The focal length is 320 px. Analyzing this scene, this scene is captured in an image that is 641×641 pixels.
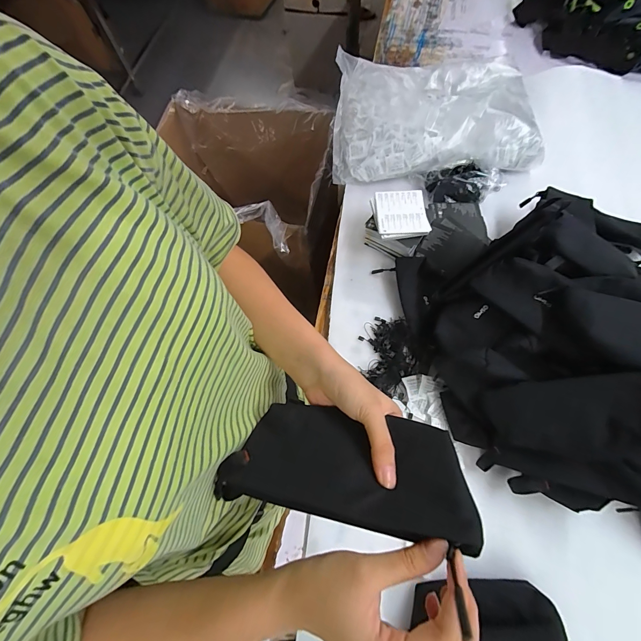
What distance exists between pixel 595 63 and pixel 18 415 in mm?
1387

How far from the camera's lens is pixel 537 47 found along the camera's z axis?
98.0 centimetres

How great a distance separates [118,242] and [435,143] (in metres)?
0.710

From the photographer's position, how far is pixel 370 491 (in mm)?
248

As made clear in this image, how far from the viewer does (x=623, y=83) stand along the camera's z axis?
2.791 ft

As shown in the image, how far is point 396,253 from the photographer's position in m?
0.643

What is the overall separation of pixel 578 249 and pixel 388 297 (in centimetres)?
31.0

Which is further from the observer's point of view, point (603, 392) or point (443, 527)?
point (603, 392)

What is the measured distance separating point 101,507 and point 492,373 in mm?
457

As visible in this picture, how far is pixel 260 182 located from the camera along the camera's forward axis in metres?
1.430

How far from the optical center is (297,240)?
93.7 centimetres

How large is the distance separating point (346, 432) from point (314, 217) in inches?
34.41

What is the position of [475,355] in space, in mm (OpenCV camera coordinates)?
(229, 52, 475)

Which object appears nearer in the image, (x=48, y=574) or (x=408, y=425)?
(x=48, y=574)

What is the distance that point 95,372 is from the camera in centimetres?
18.9

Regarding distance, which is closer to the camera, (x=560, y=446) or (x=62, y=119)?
(x=62, y=119)

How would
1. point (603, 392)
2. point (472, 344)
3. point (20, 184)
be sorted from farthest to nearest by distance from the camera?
point (472, 344) → point (603, 392) → point (20, 184)

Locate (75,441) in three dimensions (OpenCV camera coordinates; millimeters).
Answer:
(-136, 67, 179)

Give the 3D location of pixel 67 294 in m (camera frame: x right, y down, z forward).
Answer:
(-0.140, -0.014, 0.179)

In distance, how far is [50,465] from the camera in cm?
16.9

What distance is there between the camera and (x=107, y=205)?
19.0cm

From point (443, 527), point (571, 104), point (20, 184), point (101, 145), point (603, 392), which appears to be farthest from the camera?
point (571, 104)

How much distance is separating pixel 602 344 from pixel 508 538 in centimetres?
30.4
